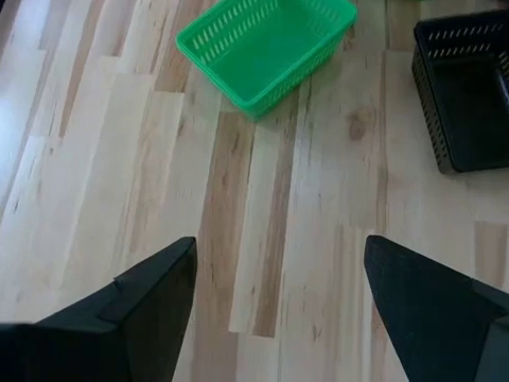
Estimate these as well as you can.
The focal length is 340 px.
[request] Compute the distance along the gripper's forward axis from the finger tips to the black basket located at (501, 115). Answer in inches. Digits only.
[reply] 10.7
[request] What's the forward offset of the green basket located at (258, 42) from the fingertips along the tool axis in inches? Digits only.
[reply] 13.7
[request] How far to the side of the end effector does the black basket located at (501, 115) lie in inches? Digits only. Positive means right.
[reply] +9.8
[request] I want to point straight at the green basket located at (258, 42). In my camera view, up or down?
[reply] up
